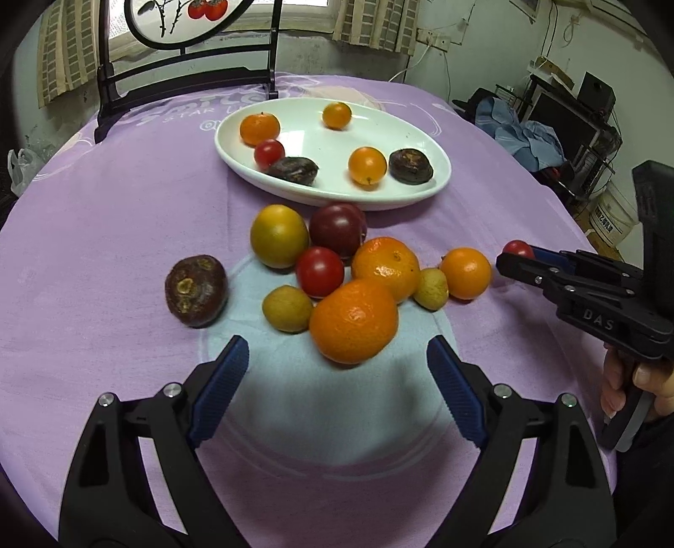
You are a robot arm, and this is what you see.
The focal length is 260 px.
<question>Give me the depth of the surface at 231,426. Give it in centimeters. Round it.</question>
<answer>roughly 10 cm</answer>
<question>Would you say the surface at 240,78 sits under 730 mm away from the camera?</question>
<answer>yes</answer>
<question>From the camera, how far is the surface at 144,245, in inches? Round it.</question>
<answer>roughly 6 in</answer>
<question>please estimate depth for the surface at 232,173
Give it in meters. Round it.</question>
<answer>roughly 0.22 m</answer>
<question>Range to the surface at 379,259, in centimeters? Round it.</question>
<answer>roughly 15 cm</answer>
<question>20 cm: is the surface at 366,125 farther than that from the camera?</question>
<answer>yes</answer>
